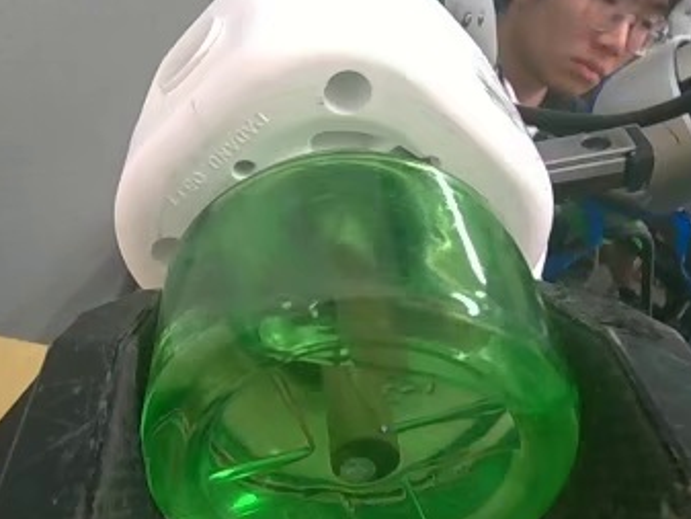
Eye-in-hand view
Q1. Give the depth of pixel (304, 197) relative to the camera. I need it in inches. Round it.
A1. Roughly 3 inches

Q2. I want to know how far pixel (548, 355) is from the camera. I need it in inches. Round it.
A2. Roughly 3 inches

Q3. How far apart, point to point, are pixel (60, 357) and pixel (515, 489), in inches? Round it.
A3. Roughly 2 inches

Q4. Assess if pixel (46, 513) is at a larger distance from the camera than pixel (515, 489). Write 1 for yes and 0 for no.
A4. 0

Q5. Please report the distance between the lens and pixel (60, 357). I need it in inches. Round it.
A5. Roughly 3 inches

